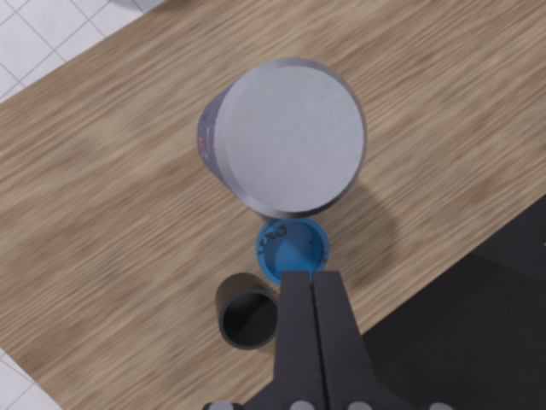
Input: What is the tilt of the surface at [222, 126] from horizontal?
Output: 44 degrees
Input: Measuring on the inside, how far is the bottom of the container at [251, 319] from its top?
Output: 33 millimetres
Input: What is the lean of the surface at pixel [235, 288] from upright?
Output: 1 degree
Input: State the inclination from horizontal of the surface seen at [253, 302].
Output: 0 degrees
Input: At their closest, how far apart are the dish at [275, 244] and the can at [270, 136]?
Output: 25 millimetres
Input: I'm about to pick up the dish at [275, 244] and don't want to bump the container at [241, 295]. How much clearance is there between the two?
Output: 5 millimetres
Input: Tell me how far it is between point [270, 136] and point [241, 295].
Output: 132 millimetres
